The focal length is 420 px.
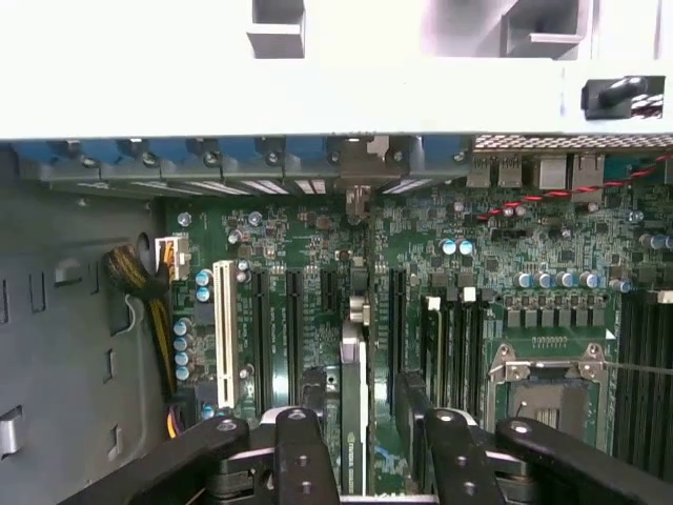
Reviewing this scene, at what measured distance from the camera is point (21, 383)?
0.140 m

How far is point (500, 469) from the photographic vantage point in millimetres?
93

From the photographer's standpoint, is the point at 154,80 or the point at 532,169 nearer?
the point at 154,80

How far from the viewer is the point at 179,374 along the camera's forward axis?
0.247 meters

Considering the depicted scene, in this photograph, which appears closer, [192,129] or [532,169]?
[192,129]

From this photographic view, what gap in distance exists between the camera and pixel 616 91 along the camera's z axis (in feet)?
0.302

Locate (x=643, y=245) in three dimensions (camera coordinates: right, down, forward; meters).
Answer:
(0.188, -0.007, 0.250)

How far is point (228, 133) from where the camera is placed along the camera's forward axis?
96 mm

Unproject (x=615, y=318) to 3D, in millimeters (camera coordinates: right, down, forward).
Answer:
(174, 38, 254)

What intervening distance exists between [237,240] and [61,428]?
12.2 centimetres

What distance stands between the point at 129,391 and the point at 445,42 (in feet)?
0.886

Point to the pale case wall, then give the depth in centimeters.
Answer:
(337, 95), 9.5 centimeters

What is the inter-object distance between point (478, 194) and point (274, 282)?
0.132 m

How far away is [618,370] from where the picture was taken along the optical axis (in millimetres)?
256

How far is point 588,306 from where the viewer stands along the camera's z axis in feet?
0.828

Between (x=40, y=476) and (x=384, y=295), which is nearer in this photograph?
(x=40, y=476)

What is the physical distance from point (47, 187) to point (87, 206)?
28 mm

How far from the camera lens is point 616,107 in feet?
0.318
